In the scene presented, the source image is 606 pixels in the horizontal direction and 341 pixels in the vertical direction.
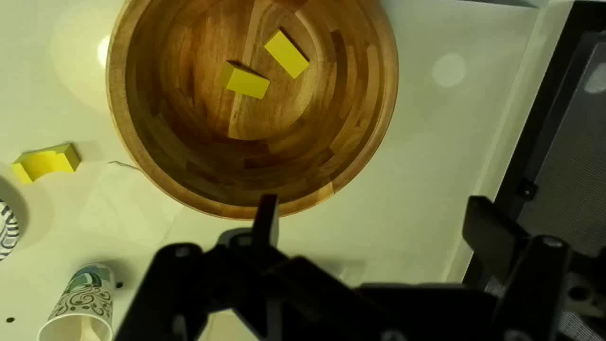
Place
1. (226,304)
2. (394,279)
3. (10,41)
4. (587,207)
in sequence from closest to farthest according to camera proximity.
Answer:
(226,304) < (10,41) < (587,207) < (394,279)

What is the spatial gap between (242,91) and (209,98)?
46mm

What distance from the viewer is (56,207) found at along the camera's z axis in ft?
1.609

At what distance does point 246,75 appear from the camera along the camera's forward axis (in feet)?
1.472

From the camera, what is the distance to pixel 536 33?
57.5 cm

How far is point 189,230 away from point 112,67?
324 mm

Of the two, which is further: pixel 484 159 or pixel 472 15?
pixel 484 159

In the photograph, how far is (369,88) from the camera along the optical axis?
0.420m

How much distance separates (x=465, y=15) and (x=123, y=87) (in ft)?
1.582

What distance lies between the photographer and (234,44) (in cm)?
44.3

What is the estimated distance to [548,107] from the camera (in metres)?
0.611

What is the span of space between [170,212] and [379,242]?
0.408 m

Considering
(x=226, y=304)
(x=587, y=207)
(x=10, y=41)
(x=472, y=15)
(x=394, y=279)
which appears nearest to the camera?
(x=226, y=304)

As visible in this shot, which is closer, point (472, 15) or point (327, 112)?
point (327, 112)

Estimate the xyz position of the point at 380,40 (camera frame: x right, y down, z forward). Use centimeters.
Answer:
(8.0, -14.0, 37.1)

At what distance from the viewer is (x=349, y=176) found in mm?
440

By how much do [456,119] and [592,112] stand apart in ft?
0.716

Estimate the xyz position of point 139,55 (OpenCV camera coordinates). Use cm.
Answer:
(-16.3, -11.4, 34.2)

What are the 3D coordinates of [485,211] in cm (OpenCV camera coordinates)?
(7.4, 1.6, 14.3)

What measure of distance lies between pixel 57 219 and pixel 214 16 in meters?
0.365

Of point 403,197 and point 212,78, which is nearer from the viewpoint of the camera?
point 212,78

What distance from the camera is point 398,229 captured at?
2.330ft

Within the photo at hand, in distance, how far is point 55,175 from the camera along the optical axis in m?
0.470
